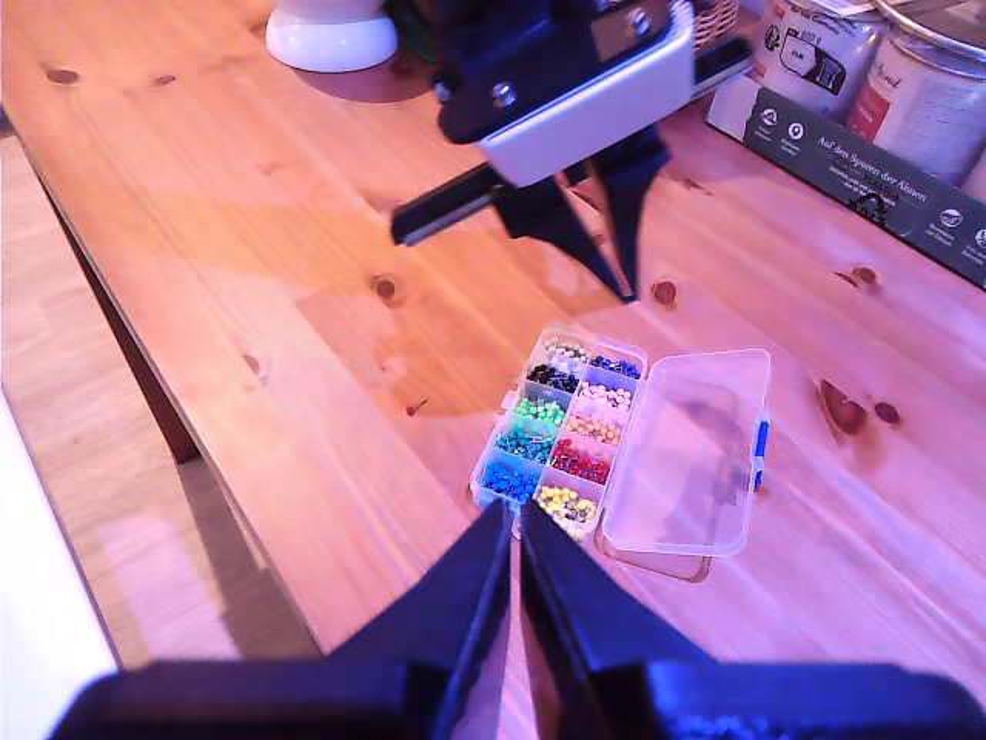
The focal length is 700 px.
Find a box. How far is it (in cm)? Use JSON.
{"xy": [686, 461], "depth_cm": 37.5}
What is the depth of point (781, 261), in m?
0.496
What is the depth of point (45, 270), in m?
1.567
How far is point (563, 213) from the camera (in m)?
0.311
